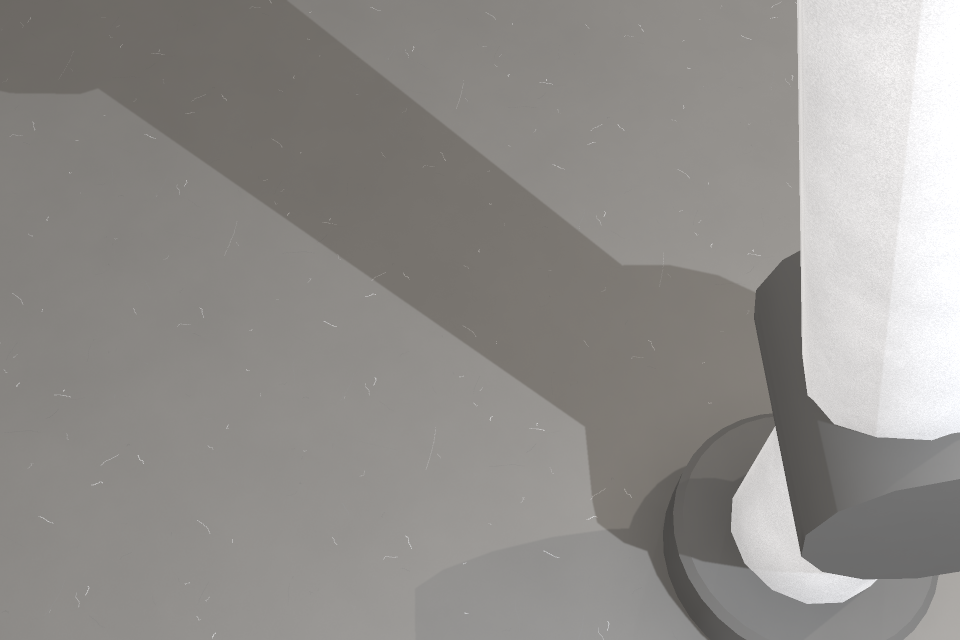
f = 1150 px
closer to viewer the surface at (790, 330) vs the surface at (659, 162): The surface at (790, 330).
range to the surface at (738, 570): 55.1cm.
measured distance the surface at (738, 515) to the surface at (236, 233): 33.2cm.
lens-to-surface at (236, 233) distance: 68.4cm.
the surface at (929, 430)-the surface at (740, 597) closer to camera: The surface at (929, 430).
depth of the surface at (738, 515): 55.0cm.
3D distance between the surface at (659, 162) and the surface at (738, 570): 28.4cm.
